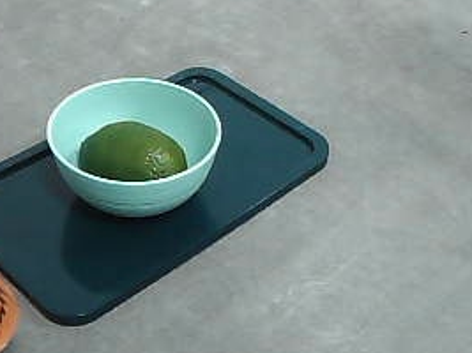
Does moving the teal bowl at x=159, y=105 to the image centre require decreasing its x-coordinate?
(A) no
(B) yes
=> A
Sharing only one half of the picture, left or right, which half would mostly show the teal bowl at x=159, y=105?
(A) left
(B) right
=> A
